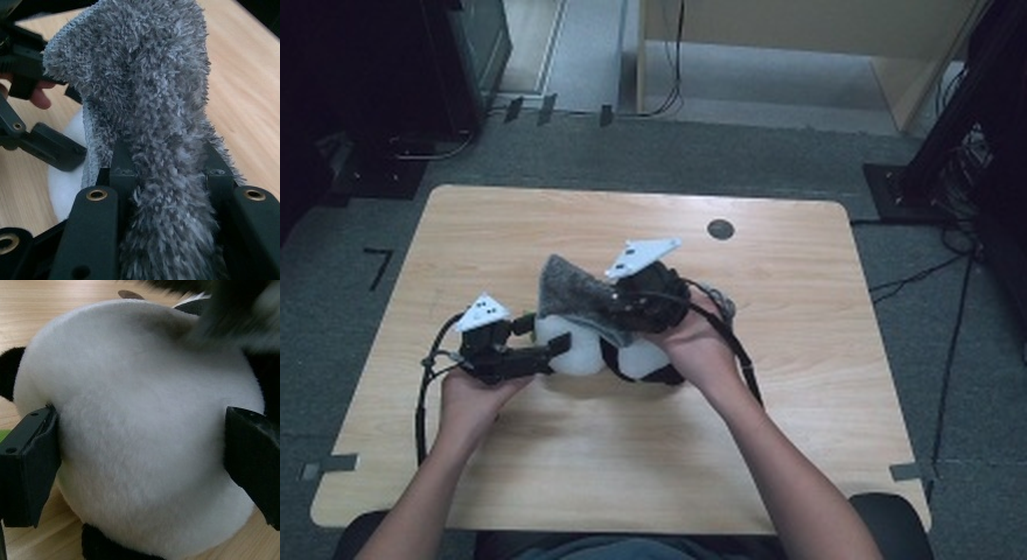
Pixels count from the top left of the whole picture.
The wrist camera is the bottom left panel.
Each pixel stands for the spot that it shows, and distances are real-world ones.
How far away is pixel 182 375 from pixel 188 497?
0.050m

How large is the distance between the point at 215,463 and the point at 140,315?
71 millimetres

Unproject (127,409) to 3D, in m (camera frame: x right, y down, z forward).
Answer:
(-0.005, -0.004, 0.099)

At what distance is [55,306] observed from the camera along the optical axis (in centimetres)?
31.5

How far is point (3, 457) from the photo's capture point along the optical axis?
6.4cm

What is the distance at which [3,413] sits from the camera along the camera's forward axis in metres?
0.181

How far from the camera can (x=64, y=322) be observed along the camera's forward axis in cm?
10.9

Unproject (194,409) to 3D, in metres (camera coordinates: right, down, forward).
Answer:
(0.021, -0.004, 0.104)

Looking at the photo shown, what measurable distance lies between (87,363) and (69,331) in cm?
1.8

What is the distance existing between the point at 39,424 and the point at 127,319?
62 mm

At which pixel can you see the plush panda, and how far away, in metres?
(148, 432), 0.098 metres

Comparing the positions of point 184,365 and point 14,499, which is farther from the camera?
point 184,365

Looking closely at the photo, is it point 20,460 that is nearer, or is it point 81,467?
point 20,460

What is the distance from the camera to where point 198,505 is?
0.347ft

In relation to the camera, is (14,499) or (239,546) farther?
(239,546)

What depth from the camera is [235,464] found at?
89mm

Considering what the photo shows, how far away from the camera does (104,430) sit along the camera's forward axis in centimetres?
9.9

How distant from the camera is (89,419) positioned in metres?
0.096
